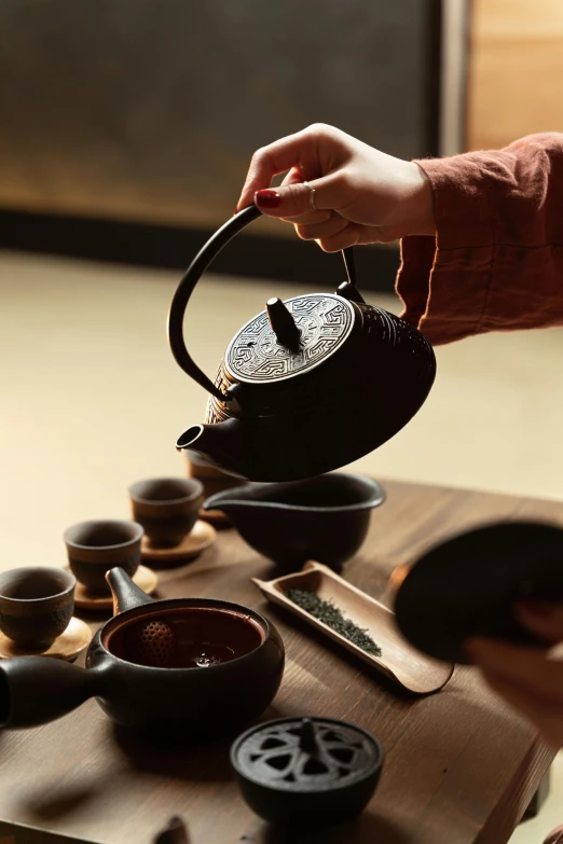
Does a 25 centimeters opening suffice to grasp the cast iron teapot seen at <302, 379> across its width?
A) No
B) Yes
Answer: B
